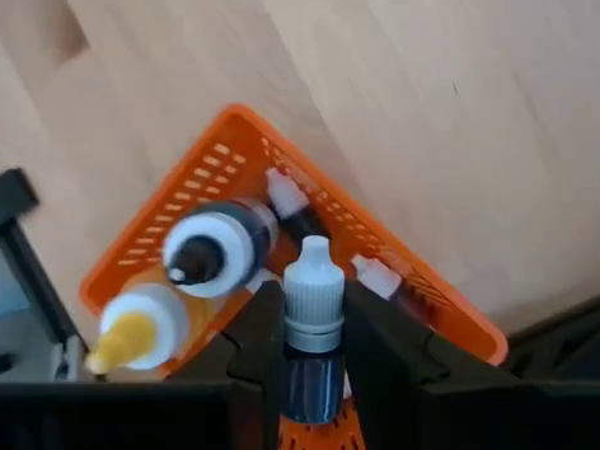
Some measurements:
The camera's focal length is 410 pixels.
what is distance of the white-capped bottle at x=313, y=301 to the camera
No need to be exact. approximately 9 cm
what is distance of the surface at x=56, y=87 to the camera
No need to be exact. approximately 23 cm
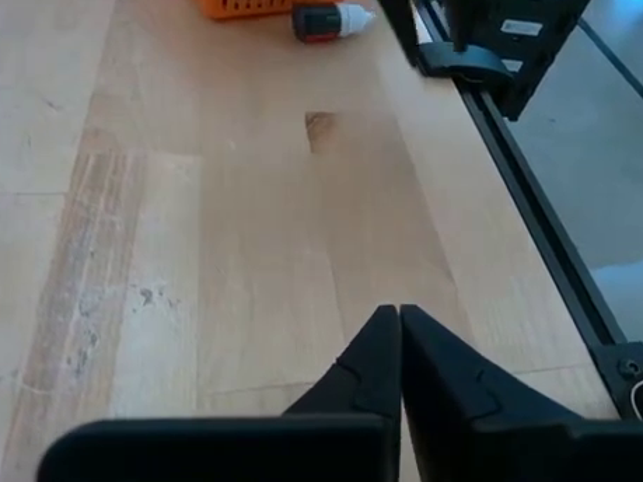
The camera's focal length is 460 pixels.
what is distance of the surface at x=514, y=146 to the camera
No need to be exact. approximately 23 cm
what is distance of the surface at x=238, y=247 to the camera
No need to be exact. approximately 17 cm
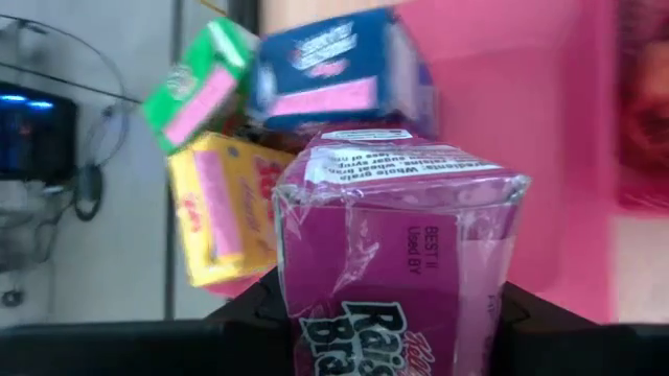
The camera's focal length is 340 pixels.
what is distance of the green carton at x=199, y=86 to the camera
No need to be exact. approximately 18 cm
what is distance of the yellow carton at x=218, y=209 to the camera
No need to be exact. approximately 17 cm
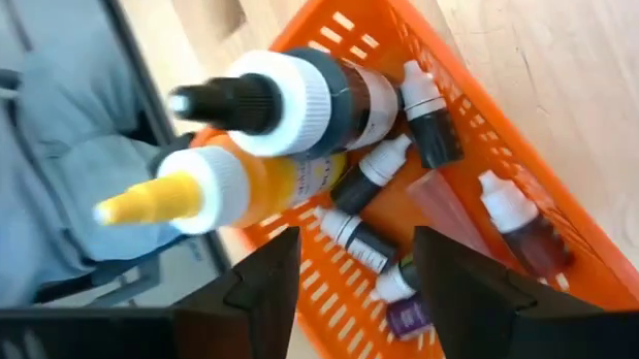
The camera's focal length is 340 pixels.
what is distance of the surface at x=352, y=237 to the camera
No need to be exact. approximately 18 cm
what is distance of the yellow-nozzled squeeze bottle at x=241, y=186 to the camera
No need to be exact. approximately 11 cm
